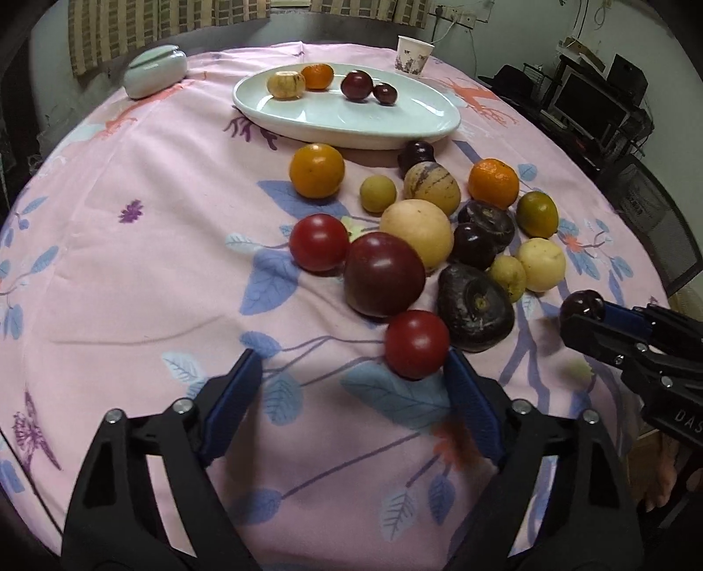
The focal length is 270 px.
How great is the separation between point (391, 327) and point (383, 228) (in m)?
0.059

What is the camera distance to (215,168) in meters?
0.189

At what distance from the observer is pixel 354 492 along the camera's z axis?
0.280 ft

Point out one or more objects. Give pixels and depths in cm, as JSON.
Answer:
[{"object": "small red tomato", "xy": [416, 344], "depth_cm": 10.6}, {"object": "pink tablecloth", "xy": [132, 272], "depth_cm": 12.9}]

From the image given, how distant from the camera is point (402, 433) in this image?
0.104 m

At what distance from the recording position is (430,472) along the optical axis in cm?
9.1

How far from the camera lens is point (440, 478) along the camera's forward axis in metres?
0.088

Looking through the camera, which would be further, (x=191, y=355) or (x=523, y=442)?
(x=191, y=355)

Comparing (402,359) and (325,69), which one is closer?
(402,359)

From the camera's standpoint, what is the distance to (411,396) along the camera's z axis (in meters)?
0.112

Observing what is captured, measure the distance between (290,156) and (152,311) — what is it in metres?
0.159

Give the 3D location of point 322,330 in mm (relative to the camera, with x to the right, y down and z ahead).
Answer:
(-14, 24, 127)

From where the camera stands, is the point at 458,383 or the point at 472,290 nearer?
the point at 458,383

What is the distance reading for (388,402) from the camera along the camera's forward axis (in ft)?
0.364

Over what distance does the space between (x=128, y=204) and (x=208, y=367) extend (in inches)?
6.38

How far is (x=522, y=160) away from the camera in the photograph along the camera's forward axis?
267mm

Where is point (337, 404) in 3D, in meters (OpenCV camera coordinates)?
(-0.006, 0.055, 0.109)

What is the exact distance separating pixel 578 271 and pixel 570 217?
0.276 ft
